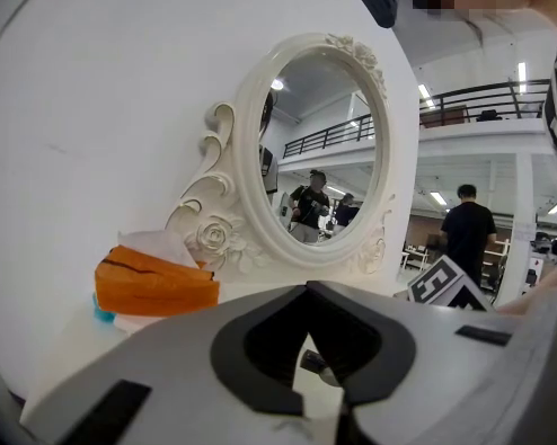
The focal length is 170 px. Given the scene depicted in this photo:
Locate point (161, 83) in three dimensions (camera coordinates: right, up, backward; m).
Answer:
(-0.212, 0.233, -0.212)

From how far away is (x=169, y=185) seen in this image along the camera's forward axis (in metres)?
0.262

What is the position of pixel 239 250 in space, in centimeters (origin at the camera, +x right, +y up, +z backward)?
(-7.7, -5.6, -33.6)

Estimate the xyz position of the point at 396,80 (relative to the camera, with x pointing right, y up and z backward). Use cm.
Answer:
(47.7, 58.0, -45.8)

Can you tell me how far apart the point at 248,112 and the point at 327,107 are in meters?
0.245

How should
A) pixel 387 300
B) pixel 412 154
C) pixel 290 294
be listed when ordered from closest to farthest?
pixel 387 300
pixel 290 294
pixel 412 154

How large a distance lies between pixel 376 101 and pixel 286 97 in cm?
36.1

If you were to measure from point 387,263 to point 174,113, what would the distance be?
0.852 metres

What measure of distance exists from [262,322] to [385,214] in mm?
623

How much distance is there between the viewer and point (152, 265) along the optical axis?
0.189 metres

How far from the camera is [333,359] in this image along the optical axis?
0.282 ft

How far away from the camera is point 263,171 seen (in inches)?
12.88

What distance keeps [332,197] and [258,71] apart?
354 mm

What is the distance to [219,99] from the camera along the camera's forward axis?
255mm

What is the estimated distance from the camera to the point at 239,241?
0.331m

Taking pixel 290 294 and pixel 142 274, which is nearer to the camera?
pixel 290 294

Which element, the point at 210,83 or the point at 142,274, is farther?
the point at 210,83

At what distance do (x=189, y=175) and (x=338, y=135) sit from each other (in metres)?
0.393

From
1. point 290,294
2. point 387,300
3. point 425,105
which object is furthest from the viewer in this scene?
point 425,105

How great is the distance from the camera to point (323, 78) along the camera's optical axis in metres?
0.348

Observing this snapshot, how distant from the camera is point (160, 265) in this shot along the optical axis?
0.645 feet

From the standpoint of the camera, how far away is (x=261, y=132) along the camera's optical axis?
0.303m
